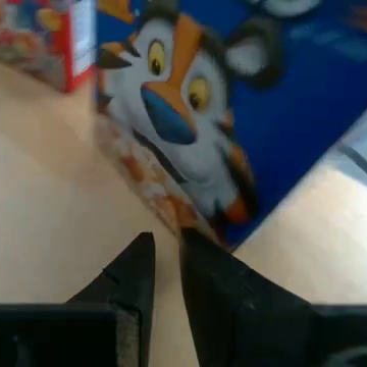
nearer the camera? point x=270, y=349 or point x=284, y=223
point x=270, y=349

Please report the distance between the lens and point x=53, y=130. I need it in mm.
134

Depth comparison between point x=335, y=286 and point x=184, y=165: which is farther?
point x=335, y=286

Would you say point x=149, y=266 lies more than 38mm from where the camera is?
Yes

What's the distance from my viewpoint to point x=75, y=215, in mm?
116

